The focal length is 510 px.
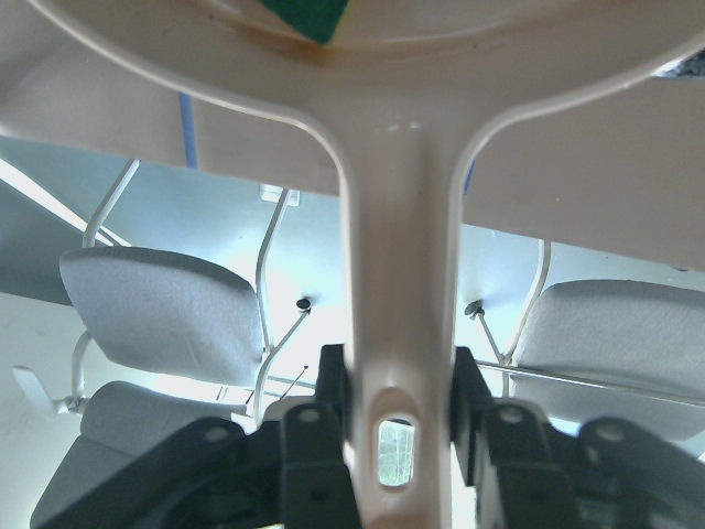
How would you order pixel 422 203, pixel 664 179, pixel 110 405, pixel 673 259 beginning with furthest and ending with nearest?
pixel 110 405, pixel 673 259, pixel 664 179, pixel 422 203

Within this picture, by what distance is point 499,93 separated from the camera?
0.132 m

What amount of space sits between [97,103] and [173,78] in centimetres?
43.8

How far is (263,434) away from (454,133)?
0.084 m

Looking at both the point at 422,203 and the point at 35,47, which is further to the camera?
the point at 35,47

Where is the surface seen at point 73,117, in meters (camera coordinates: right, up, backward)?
(-0.285, 0.146, -0.509)

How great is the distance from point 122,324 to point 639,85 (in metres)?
1.474

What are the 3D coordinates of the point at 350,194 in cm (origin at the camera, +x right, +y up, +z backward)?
(-0.2, 1.8, -13.0)

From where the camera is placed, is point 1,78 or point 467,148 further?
point 1,78

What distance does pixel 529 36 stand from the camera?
14.4 cm

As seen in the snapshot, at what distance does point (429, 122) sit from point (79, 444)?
1.843 meters

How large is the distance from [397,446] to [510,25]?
0.124 metres

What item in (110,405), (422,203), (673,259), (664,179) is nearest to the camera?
(422,203)

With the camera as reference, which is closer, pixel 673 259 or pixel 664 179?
pixel 664 179

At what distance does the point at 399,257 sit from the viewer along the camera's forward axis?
0.421 feet

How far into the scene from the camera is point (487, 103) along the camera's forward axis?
13.0 centimetres

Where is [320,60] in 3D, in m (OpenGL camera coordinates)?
(-0.011, 0.058, -0.146)

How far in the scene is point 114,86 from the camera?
481mm

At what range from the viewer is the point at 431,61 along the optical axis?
0.144 m

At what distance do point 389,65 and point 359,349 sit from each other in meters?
0.079

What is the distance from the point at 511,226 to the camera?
491mm

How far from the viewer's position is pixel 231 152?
1.678 feet

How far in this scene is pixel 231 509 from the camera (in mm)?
98
